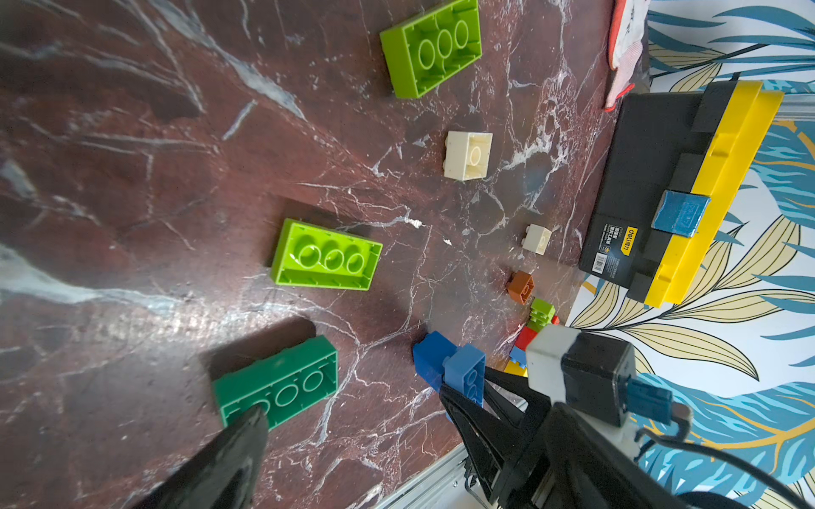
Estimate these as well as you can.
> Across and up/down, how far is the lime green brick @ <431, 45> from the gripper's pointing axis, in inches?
It's 0.5 in right and 4.5 in up.
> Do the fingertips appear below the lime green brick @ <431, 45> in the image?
Yes.
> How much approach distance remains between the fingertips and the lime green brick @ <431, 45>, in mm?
About 131 mm, forward only.
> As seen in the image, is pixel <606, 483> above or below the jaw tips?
Pixel <606, 483> appears below the jaw tips in the image.
